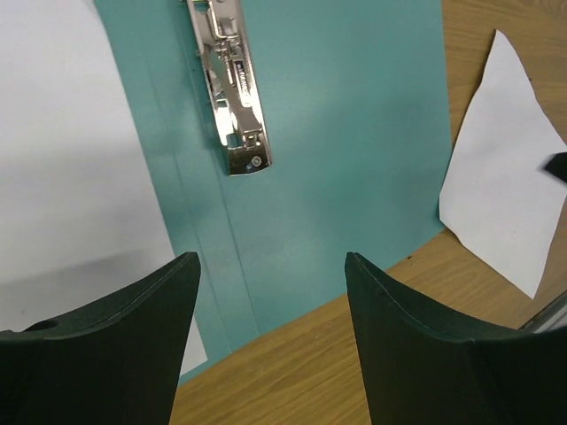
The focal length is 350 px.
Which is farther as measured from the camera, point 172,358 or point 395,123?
point 395,123

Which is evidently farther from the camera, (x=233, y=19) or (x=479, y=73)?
(x=479, y=73)

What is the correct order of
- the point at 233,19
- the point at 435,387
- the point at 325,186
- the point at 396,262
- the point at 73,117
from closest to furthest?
the point at 435,387 → the point at 73,117 → the point at 233,19 → the point at 325,186 → the point at 396,262

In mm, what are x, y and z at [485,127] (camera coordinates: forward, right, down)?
(351, 205, -91)

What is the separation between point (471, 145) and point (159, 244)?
30.8cm

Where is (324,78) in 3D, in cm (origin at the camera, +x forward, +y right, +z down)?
(22.5, 2.5, -9.0)

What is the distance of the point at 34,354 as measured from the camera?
53 mm

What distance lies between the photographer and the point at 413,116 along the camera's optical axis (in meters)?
0.282

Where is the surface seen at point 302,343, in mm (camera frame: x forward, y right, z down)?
(245, 12, 89)

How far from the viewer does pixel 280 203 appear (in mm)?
217

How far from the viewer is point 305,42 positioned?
21.3cm

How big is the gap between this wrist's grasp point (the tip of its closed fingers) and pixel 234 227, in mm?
59

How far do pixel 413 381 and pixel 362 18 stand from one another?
0.241 m

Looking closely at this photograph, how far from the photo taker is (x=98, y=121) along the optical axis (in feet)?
0.511

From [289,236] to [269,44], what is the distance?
0.116 metres

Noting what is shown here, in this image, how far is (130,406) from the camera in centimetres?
8.4

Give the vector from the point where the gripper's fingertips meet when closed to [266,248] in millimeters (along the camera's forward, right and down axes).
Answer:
(67, -6, 1)

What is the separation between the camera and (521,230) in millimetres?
432

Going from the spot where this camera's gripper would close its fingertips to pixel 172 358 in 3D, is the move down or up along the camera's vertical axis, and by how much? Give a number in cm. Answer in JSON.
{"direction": "down", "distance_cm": 2.8}

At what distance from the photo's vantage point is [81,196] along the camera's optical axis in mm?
155

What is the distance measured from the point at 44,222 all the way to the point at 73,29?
0.084m

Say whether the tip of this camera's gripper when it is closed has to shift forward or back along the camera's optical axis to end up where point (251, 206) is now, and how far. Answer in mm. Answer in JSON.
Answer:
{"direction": "forward", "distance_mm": 57}

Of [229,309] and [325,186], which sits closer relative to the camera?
[229,309]

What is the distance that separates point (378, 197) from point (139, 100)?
18.2 cm

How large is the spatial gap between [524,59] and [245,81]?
366 millimetres

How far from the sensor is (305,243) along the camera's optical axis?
23.3 centimetres

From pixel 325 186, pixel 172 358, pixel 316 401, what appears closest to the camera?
pixel 172 358
